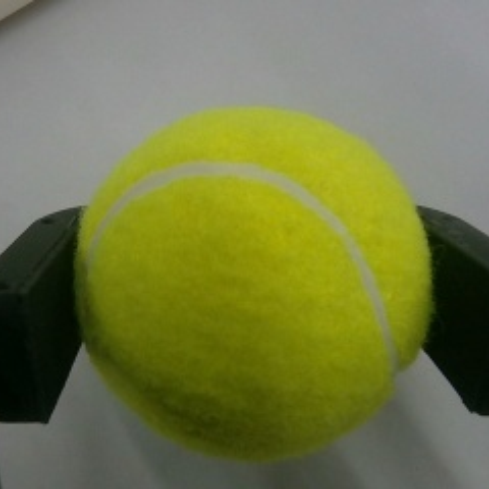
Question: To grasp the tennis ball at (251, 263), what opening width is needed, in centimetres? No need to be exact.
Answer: 6

